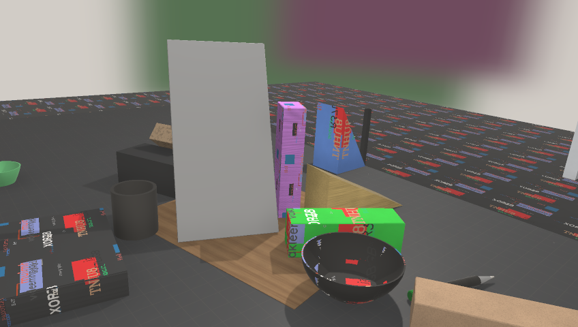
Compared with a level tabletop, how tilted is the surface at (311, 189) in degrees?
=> 90 degrees.
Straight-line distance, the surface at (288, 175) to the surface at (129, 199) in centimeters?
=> 19.7 cm.
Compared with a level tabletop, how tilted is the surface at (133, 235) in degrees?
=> 90 degrees.
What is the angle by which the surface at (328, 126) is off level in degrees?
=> 90 degrees.
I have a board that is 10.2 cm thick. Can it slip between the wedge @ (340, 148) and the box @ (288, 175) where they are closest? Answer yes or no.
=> Yes.
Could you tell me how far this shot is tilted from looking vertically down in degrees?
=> 72 degrees.
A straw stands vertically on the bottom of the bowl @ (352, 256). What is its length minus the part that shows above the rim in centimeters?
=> 3.3 cm.
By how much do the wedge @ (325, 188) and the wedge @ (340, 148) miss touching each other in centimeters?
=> 10.1 cm.
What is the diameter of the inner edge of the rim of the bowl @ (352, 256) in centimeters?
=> 9.8 cm.
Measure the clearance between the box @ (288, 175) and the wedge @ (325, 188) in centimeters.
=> 1.2 cm.
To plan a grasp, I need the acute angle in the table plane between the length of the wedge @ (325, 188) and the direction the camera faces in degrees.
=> 57 degrees.
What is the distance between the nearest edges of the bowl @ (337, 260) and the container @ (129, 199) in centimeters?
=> 19.1 cm.
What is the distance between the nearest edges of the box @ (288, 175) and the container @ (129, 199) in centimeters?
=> 15.4 cm.
